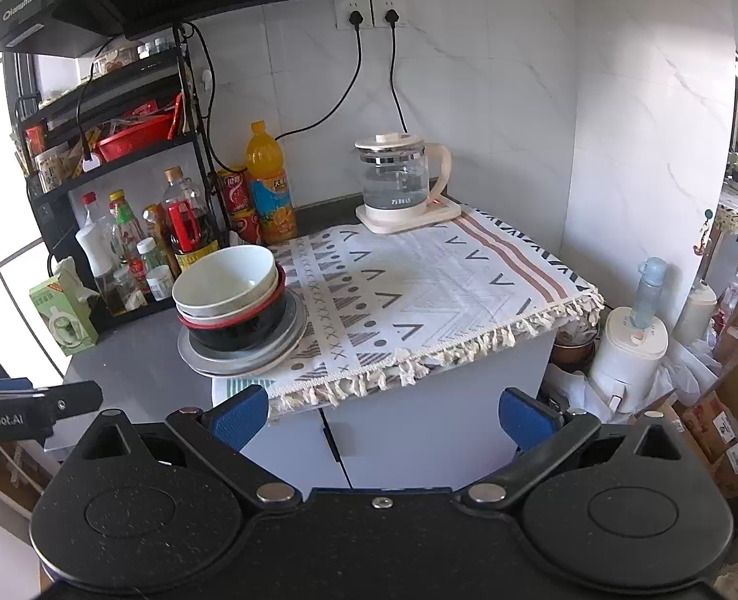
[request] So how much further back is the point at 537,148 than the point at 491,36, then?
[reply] 9.6 in
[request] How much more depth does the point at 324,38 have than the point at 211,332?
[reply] 8.7 in
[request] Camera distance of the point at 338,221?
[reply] 33.1 in
